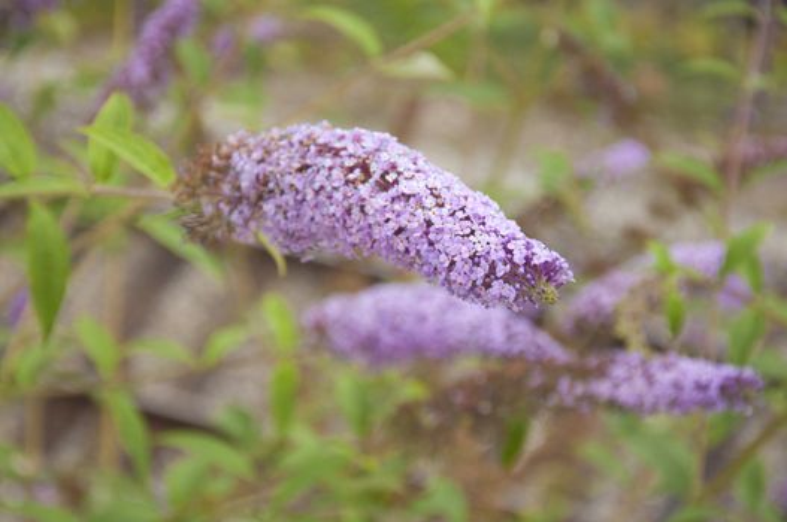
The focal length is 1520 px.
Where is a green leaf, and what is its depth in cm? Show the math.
Pixel: (47, 264)
Endpoints: (42, 205), (48, 336)
Size in the image = sqrt((48 - 42)^2 + (336 - 205)^2) = 131 px
Physical size ≈ 5.7 cm
Depth = focal length * physical size / size in the image = 1520 * 5.7 / 131 = 66.1 cm
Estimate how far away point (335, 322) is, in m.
0.896
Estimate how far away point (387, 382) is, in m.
0.978
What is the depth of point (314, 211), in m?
0.597
